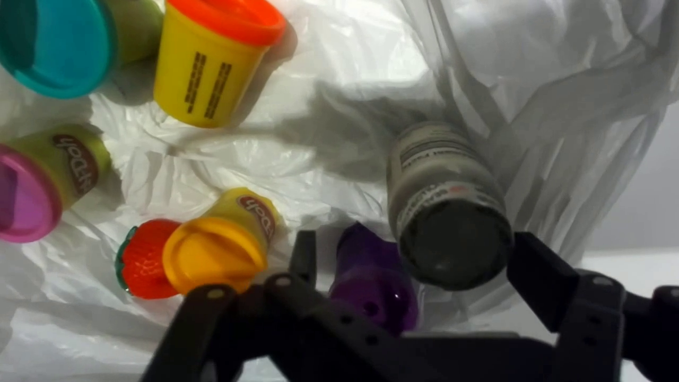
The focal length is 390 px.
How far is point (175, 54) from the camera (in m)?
0.157
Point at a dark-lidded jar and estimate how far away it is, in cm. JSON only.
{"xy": [443, 164], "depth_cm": 15.0}
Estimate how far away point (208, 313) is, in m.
0.100
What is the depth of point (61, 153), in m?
0.195
